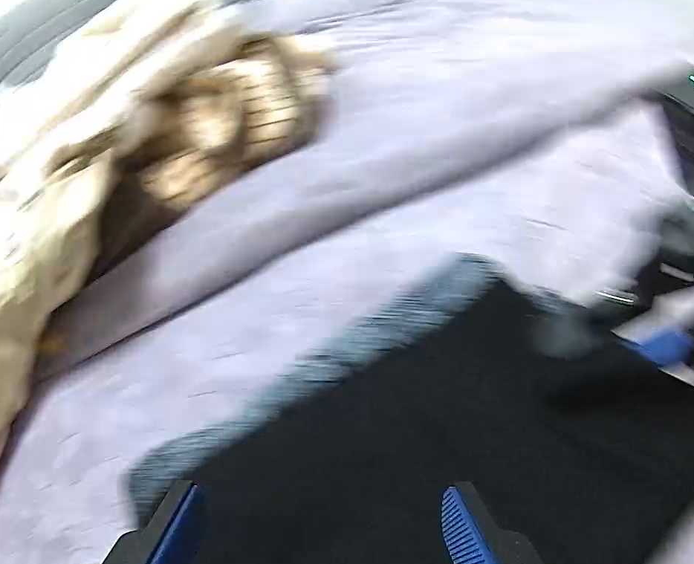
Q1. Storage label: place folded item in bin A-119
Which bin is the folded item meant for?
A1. Bin A-119

Q2. So how far away from us is the point at <431, 479> in this picture?
A2. 18.3 centimeters

Q3. Taking depth into account, what's the distance between the point at <431, 479> and the point at <264, 296>?
A3. 22.0 centimeters

Q4. Determine whether the point at <446, 329> is located at a distance greater than 34 centimeters from the camera. (Y/N)
A4. N

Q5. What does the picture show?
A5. A blurry view from a gripper shows dark fabric on a pale, wrinkled cloth surface, with a bunched tan and cream fabric at the upper left.

Q6. Is the point at <551, 411> more distant from the camera than 40 centimeters? (Y/N)
A6. N

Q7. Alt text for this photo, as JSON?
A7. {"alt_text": "Blurry view of a black cloth with a gray-blue edge lying on a pale, rumpled fabric surface, with blue-padded gripper fingers at the bottom."}

